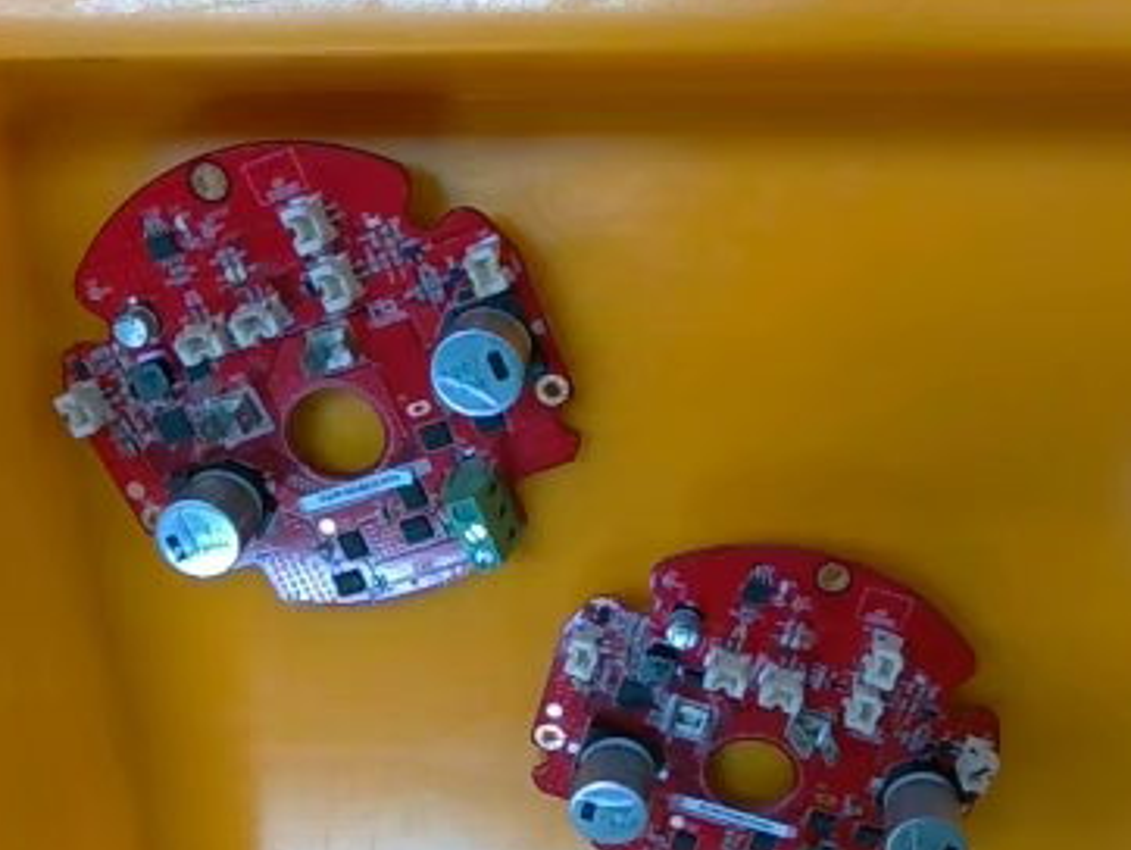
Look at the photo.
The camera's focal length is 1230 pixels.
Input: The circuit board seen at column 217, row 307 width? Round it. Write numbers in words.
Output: Nine centimetres
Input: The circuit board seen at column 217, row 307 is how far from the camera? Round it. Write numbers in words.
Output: Twenty-two centimetres
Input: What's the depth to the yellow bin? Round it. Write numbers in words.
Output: Twenty-two centimetres
